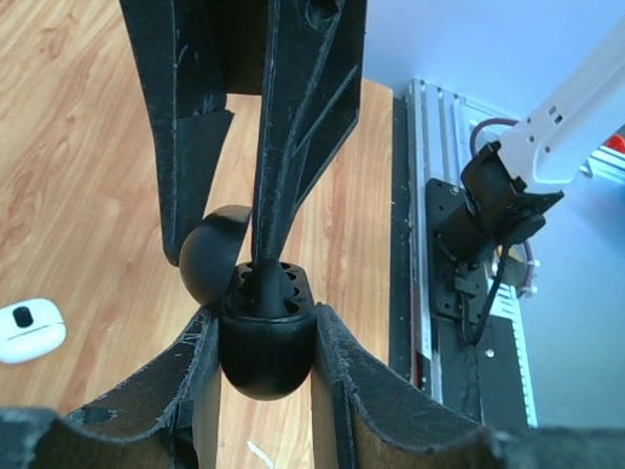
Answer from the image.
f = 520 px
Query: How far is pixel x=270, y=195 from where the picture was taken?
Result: 15.3 centimetres
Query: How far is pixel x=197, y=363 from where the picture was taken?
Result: 9.6 centimetres
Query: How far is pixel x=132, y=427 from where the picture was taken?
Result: 6.4 centimetres
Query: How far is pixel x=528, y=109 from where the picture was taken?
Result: 85.3 centimetres
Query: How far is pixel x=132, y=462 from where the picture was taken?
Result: 4.5 centimetres
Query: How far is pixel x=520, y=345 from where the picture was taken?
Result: 58.8 centimetres
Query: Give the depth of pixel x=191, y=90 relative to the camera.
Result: 16.3 centimetres
